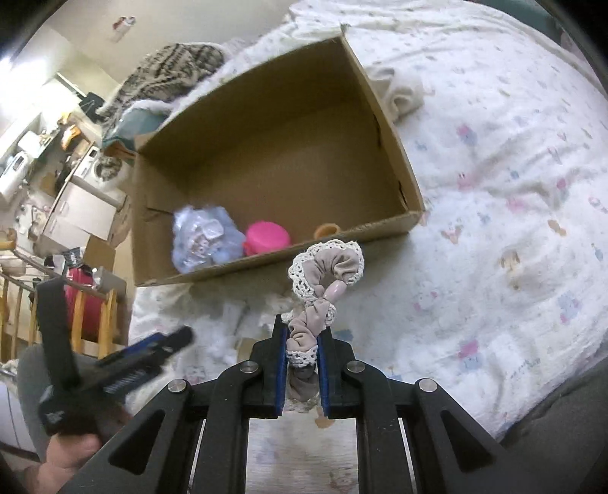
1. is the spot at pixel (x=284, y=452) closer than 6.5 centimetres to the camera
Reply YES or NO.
NO
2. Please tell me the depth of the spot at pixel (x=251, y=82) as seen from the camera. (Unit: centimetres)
18.1 centimetres
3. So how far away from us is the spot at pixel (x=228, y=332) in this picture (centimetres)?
24.6 centimetres
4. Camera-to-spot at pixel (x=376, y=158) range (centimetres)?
22.4 centimetres
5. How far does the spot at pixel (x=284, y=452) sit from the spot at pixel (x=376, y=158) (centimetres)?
29.8 centimetres
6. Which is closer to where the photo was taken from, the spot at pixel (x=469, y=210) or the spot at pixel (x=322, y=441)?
The spot at pixel (x=322, y=441)
